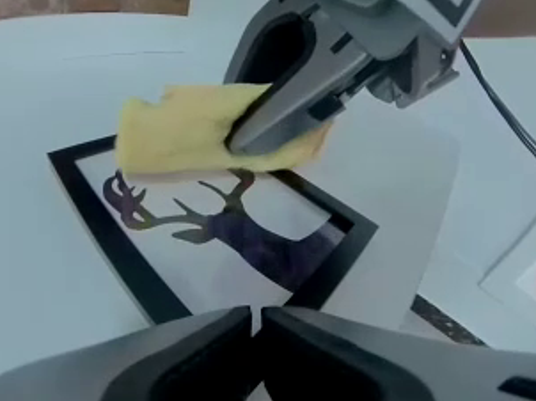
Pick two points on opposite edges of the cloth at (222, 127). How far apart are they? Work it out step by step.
Physical size ≈ 5.6 cm
Opposite edges: (221, 86), (224, 171)
Apparent size = √((224 − 221)² + (171 − 86)²) = 85 px
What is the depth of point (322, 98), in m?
0.14
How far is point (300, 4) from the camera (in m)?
0.15
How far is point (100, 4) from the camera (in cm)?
45.2
